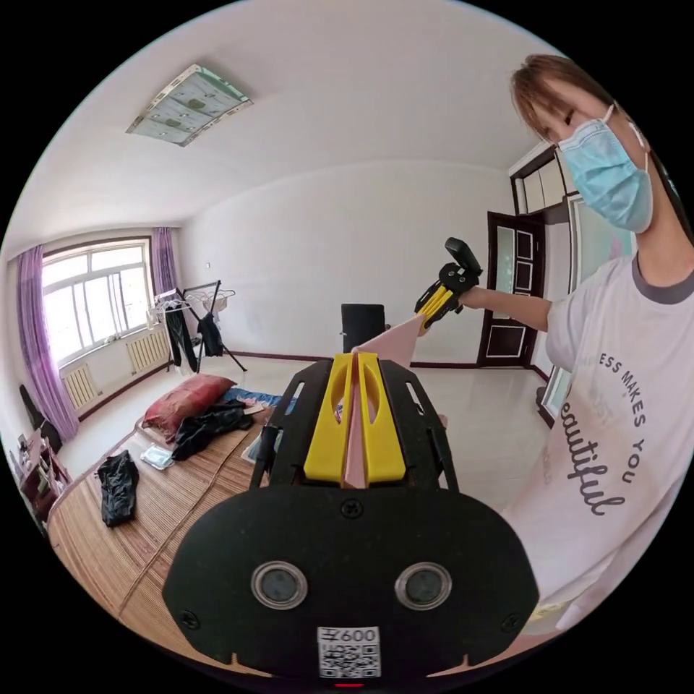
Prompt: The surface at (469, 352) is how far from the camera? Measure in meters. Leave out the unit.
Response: 3.20

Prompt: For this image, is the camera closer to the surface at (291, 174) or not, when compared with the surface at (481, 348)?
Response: Yes

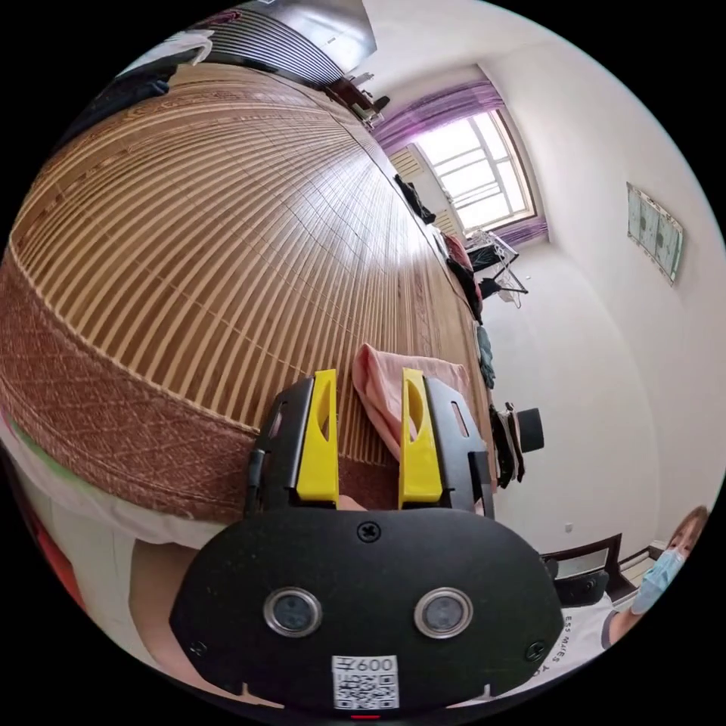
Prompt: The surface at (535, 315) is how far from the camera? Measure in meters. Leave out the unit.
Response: 3.28

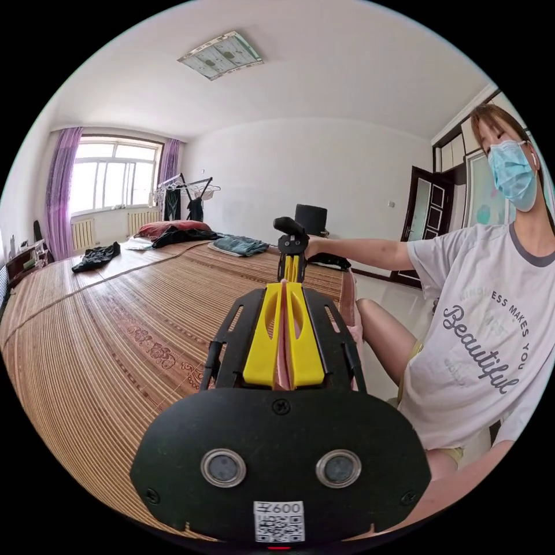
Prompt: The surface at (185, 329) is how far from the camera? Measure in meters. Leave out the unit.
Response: 0.53

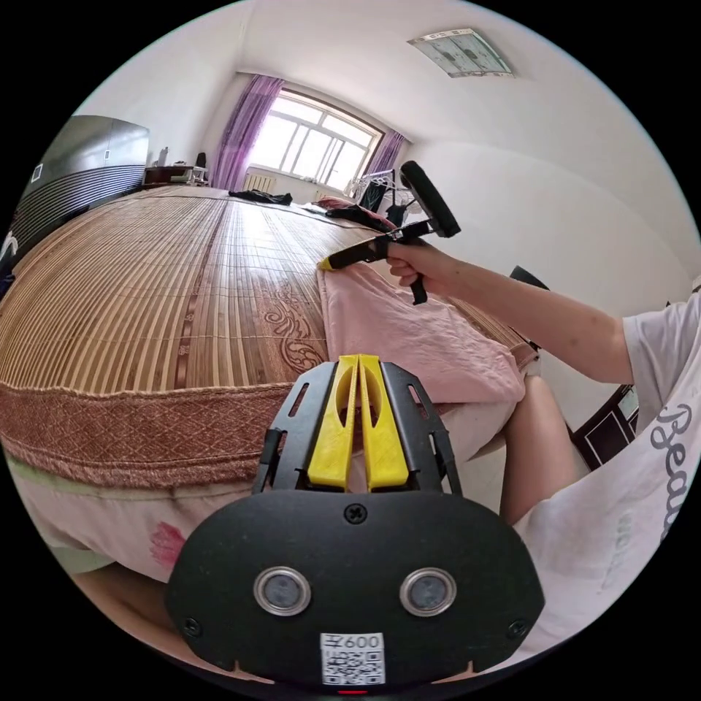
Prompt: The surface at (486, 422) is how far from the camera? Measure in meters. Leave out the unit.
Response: 0.40

